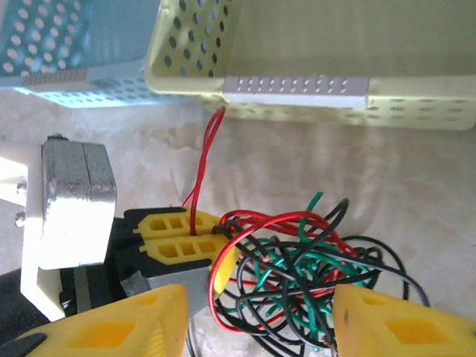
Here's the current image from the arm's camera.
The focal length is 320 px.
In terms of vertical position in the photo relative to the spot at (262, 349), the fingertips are further up.
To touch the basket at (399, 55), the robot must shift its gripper 10.1 centimeters to the right, 5.5 centimeters up and 17.3 centimeters forward.
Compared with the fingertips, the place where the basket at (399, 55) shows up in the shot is higher.
